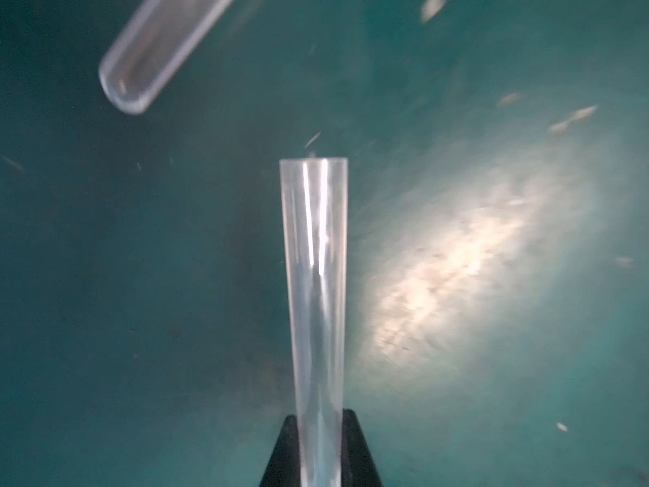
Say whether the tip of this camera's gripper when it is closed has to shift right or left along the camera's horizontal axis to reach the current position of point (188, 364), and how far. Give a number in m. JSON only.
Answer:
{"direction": "left", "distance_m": 0.059}

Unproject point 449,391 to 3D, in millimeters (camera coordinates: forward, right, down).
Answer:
(121, 57, 64)

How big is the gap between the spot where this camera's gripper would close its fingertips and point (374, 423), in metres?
0.048

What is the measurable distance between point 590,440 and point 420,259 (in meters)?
0.122

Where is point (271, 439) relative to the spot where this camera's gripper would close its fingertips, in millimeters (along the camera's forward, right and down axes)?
(34, -23, 31)

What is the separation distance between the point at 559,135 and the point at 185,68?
13.3 cm

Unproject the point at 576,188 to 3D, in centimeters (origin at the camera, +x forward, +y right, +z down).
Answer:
(10.6, 9.4, -1.9)

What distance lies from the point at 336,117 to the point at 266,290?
68mm

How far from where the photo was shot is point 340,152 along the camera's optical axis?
0.103 metres

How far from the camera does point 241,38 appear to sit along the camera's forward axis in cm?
9.6

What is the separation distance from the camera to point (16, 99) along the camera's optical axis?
0.098m

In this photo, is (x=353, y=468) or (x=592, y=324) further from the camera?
(x=592, y=324)

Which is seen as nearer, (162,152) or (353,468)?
(353,468)

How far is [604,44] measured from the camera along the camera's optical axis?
98 millimetres

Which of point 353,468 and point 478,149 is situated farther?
point 478,149

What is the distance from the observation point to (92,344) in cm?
11.5

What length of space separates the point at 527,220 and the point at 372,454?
119 millimetres

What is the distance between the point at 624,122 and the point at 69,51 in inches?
7.62

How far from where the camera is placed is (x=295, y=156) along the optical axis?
103 mm

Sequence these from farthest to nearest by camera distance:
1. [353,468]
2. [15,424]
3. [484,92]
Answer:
[15,424] → [484,92] → [353,468]

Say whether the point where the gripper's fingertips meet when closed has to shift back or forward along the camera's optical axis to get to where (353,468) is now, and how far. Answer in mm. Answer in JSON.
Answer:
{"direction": "back", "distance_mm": 27}

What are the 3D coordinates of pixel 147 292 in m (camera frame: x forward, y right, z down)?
(0.111, -0.074, 0.020)

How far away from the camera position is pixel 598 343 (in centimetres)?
11.8

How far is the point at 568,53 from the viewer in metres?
0.099

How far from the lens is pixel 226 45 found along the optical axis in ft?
0.316

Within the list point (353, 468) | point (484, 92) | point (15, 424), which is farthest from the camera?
point (15, 424)

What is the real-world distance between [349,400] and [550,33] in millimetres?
148
